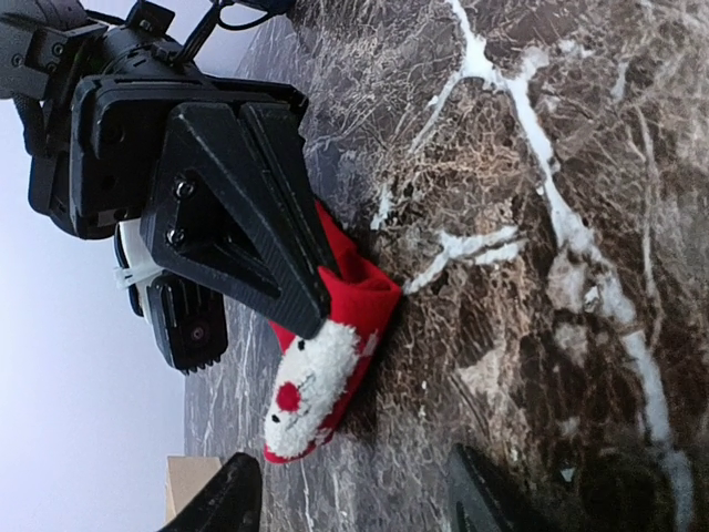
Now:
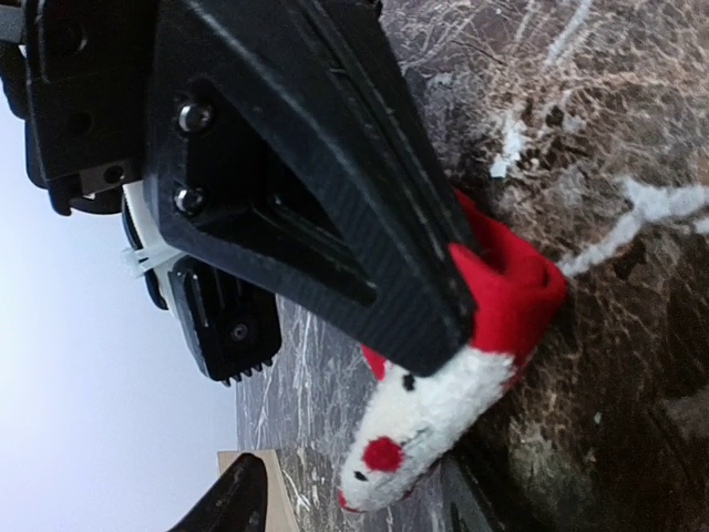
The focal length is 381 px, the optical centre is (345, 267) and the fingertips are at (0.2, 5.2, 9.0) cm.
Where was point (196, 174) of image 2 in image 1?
[182, 221]
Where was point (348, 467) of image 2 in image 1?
[268, 414]
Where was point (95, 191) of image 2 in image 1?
[105, 223]
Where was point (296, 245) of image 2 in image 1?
[239, 267]
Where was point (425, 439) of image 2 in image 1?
[312, 383]
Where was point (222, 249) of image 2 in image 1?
[195, 268]
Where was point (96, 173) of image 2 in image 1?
[109, 213]
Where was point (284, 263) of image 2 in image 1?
[233, 276]
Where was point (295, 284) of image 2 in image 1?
[238, 289]
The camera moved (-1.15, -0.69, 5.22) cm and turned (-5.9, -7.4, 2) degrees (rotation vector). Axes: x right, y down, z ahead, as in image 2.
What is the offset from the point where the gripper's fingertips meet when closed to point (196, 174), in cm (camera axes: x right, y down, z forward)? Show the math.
Same point in image 1: (182, 221)
Lens distortion: too large to triangulate
Estimated depth ~ 7.4 cm
Right of the camera ~ -3.1 cm
Down from the camera ~ -1.9 cm
Offset = (right, down, depth) - fingertips = (-3.1, -1.9, 7.4) - (0.2, 5.2, 9.0) = (-3.3, -7.1, -1.6) cm
Would the fingertips close on that exact spot? no
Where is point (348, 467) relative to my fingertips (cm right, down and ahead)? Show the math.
Same point in image 1: (268, 414)
Lens distortion: large, but it mostly cancels out here
With the camera's turn undone = (268, 414) rotated by (5.9, 7.4, -2) degrees = (324, 370)
Parallax in y = 370 - 467 = -97 px
Pixels from centre = 370 - 267 = 103 px
Depth = (focal length * move down - pixels from centre * move ahead) / parallax = (381 * (-0.69) - 103 * 5.22) / (-97) = (-262.89 - 537.66) / (-97) = -800.55 / (-97) = 8.3 cm
Right of the camera ~ 0.1 cm
Down from the camera ~ 4.8 cm
Offset = (right, down, depth) - fingertips = (0.1, 4.8, 8.3) - (0.2, 5.2, 9.0) = (-0.1, -0.4, -0.7) cm
Would the fingertips close on that exact spot? yes
